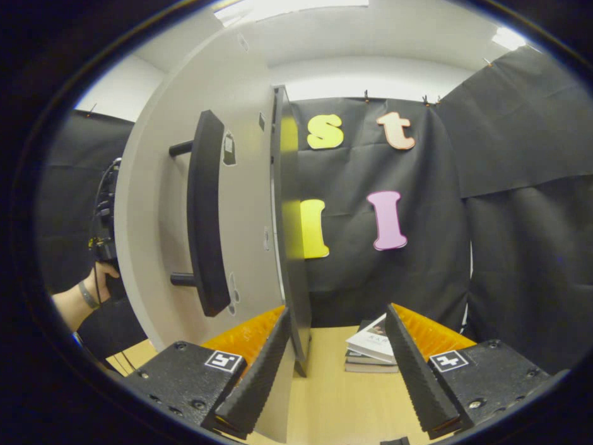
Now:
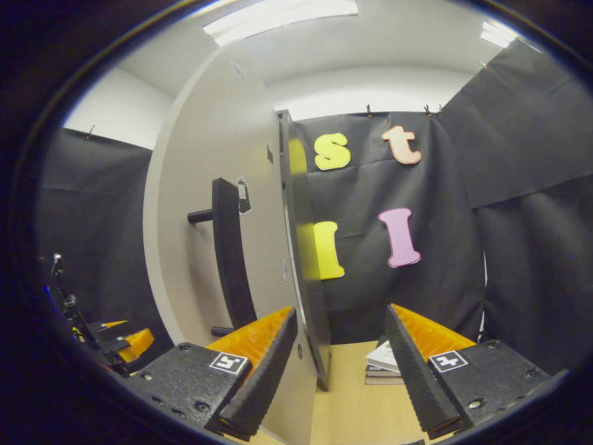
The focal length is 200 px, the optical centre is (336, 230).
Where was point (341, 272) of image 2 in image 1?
[326, 252]
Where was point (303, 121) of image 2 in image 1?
[299, 101]
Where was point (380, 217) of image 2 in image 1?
[369, 198]
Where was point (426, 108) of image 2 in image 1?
[424, 98]
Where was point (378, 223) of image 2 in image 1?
[366, 204]
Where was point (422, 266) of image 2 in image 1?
[408, 251]
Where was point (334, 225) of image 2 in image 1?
[321, 203]
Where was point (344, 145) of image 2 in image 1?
[338, 126]
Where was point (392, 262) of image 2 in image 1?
[377, 245]
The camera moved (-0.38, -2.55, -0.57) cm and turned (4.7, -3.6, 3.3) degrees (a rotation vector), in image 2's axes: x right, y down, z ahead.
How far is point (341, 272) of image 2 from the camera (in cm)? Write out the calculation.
Match in image 1: (326, 252)
Lens distortion: too large to triangulate
Depth ≈ 92.6 cm
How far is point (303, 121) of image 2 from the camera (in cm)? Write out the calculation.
Match in image 1: (299, 101)
Lens distortion: too large to triangulate
Depth ≈ 101.0 cm
